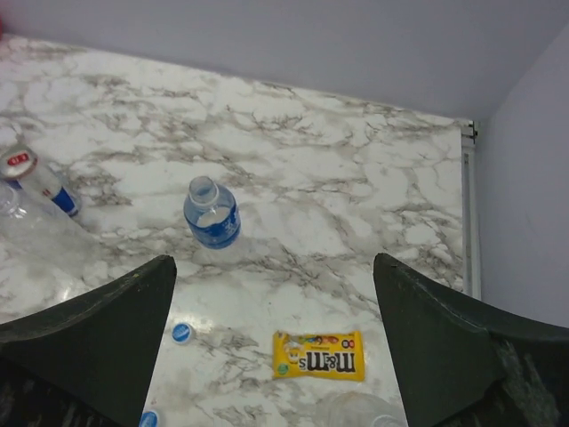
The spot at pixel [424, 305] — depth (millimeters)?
94 mm
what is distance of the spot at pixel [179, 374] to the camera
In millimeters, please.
474 mm
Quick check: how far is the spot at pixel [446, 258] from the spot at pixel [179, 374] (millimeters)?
444 mm
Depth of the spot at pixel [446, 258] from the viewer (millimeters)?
566 mm
